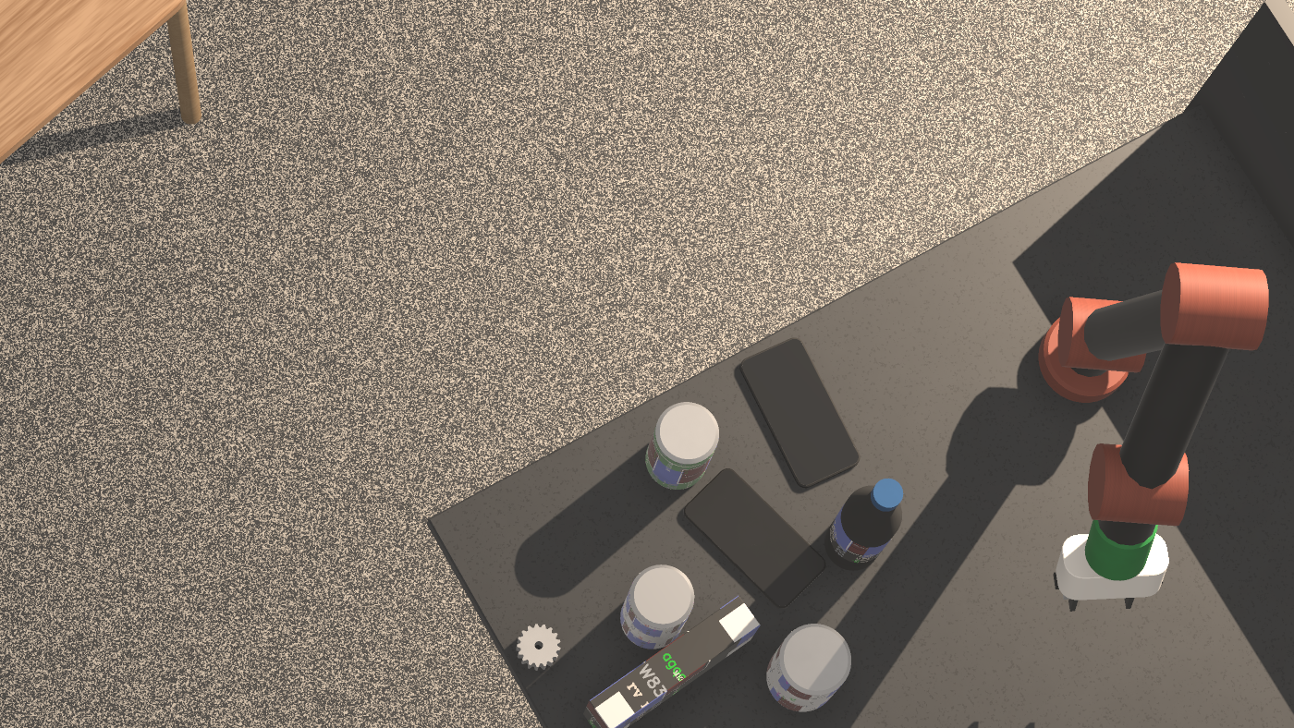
- Is the spot at pixel <755, 329> farther from the camera than the gear near <532, 652>, or is it the other way around?
A) the spot at pixel <755, 329>
B) the gear near <532, 652>
- A
- Guess how far the can near <682, 445> is from the lens.
A) 1.88 m
B) 3.18 m
- B
- Depth estimate for the spot at pixel <1121, 102>, please.
A) 4.46 m
B) 2.06 m
- A
- Calculate the distance from the spot at pixel <135, 710> to the gear near <532, 652>.
A) 0.68 m
B) 1.05 m
- B
- What's the camera depth reading for the spot at pixel <313, 188>?
A) 2.00 m
B) 9.31 m
C) 0.92 m
D) 4.31 m
- D
- Is it the spot at pixel <743, 637> or the spot at pixel <135, 710> that's farther from the camera?
A) the spot at pixel <135, 710>
B) the spot at pixel <743, 637>
- A
- camera to the spot at pixel <1143, 532> distance pls
A) 3.01 m
B) 0.72 m
C) 1.47 m
D) 6.16 m
- A
